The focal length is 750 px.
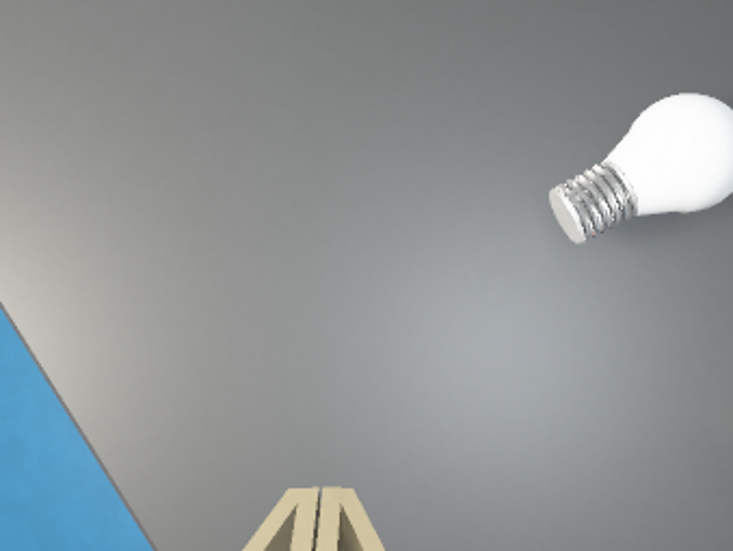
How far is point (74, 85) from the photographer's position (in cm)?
22.3

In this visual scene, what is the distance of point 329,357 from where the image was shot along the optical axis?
0.211m

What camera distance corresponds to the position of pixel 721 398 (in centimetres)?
20.3

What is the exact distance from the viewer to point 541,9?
21.6cm

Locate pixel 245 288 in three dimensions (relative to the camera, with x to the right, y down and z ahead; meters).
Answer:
(-0.034, 0.004, 0.214)

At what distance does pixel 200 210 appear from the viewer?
217mm

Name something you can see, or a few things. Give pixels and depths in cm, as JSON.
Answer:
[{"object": "bulb", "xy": [658, 167], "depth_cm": 18.3}]

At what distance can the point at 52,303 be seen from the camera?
0.217 metres

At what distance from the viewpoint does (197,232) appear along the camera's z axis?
21.7 cm

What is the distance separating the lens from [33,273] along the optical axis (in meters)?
0.219

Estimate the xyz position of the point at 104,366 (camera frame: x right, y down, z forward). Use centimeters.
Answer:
(-7.3, 2.6, 21.5)
